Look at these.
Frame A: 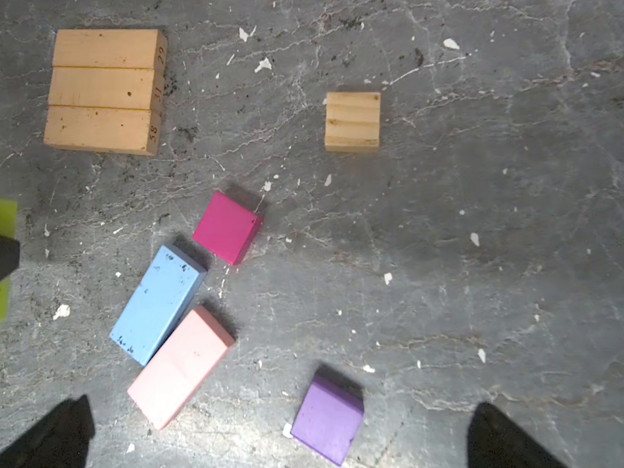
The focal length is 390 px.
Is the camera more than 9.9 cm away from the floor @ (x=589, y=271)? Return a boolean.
True
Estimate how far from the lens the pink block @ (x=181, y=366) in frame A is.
21.9 cm.
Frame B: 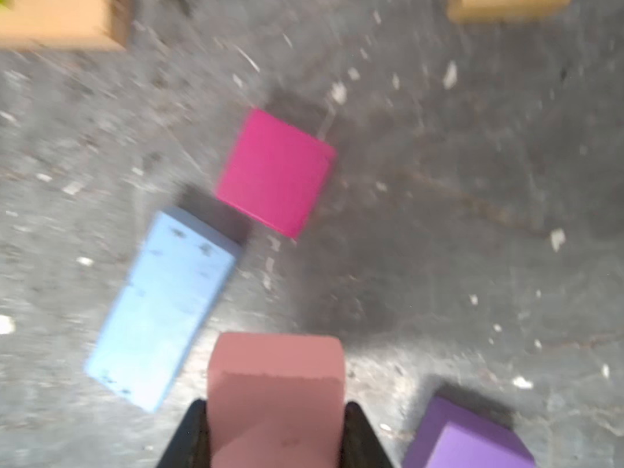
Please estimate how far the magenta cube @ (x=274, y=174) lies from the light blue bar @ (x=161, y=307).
5.6 cm.
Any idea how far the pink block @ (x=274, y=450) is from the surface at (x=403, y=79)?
10.8 cm.
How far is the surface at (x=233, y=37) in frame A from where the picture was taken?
23.8 cm.
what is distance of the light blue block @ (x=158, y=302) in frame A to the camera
22.2 cm.
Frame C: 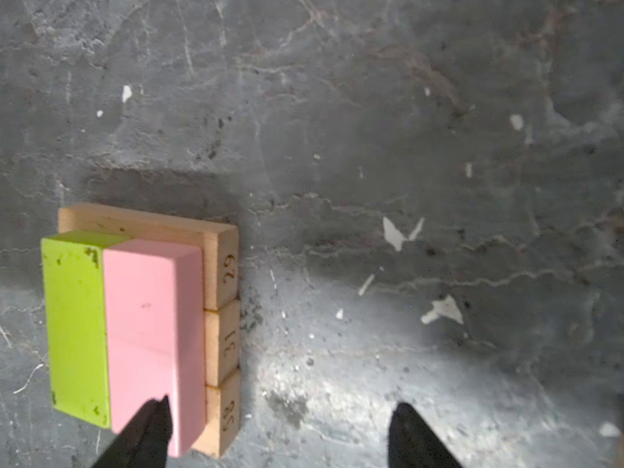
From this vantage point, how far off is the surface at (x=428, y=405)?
12.4 cm.
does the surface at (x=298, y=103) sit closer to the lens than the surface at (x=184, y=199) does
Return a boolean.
True
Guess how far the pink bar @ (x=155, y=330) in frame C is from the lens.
12.0 cm.
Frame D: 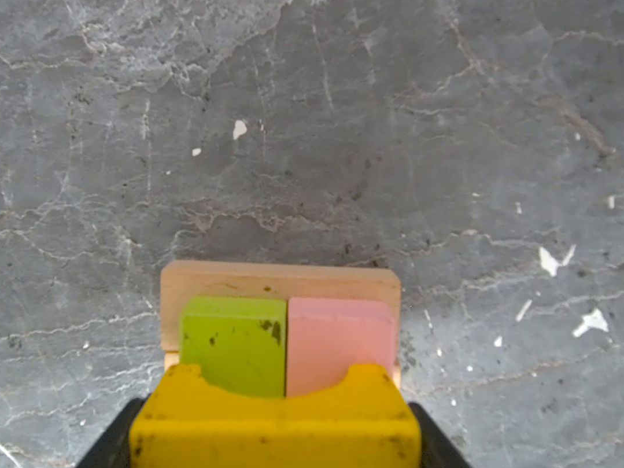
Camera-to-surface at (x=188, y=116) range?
12.6 cm.
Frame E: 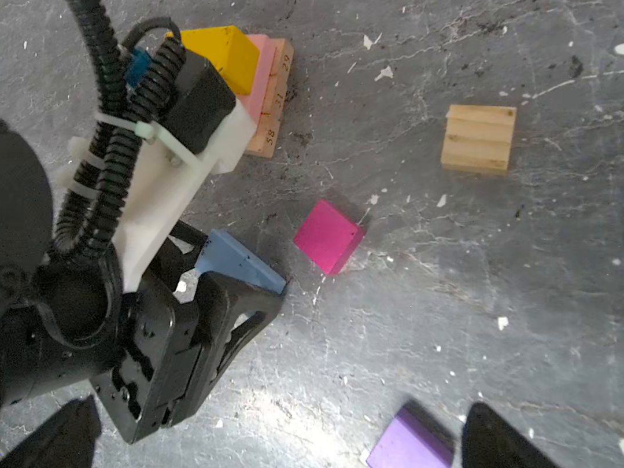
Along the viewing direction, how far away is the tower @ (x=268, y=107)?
24.8 cm.
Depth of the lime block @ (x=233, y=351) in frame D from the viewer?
10.8 cm.
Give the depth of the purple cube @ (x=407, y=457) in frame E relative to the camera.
19.8 cm.
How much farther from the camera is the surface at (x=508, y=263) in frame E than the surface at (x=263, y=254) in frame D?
6.6 cm.
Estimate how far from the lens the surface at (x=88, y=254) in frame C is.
12.4 cm.
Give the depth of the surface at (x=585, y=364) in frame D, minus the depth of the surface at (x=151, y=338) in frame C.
2.3 cm.
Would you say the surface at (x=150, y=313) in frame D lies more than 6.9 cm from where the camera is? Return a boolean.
True
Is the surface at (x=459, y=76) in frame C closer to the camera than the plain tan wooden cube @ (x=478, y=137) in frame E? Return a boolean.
True
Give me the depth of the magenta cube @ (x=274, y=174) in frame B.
11.9 cm.
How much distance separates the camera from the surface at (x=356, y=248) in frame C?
12.3 cm.
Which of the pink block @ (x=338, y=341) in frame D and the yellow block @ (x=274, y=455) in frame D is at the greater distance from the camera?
The pink block.
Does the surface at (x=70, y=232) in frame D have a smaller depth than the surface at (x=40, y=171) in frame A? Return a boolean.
True
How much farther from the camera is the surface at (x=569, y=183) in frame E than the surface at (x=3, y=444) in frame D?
4.9 cm.
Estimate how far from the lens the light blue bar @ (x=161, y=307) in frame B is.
12.7 cm.
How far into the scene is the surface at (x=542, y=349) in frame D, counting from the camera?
14.2 cm.
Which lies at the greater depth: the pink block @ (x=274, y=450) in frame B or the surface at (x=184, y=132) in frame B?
The surface at (x=184, y=132) in frame B.
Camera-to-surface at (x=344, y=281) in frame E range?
23.3 cm.
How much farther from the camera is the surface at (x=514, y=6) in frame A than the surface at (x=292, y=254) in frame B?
8.2 cm.
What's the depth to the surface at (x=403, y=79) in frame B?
12.9 cm.
